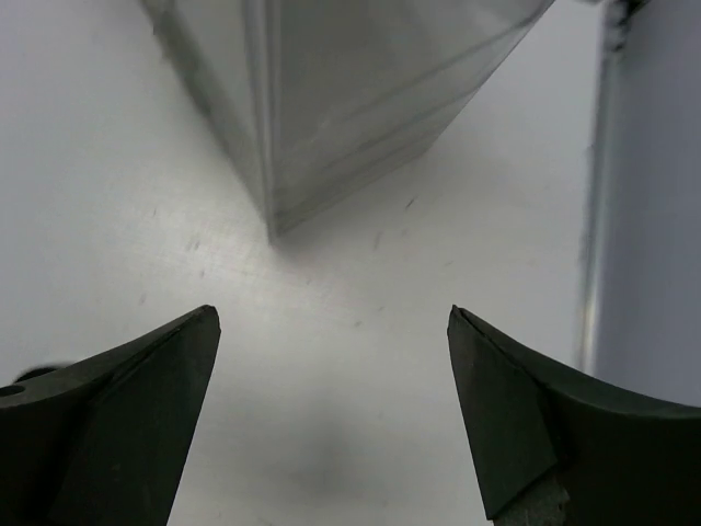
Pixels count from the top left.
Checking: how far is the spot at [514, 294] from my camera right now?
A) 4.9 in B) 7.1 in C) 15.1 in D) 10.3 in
C
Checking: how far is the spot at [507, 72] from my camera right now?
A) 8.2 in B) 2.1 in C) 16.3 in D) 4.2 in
C
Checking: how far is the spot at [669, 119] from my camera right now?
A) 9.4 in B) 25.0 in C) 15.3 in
C
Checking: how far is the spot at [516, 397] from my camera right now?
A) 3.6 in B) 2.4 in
A
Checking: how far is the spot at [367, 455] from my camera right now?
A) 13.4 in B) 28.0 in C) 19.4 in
A
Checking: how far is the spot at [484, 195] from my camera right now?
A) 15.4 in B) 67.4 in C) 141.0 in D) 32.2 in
A
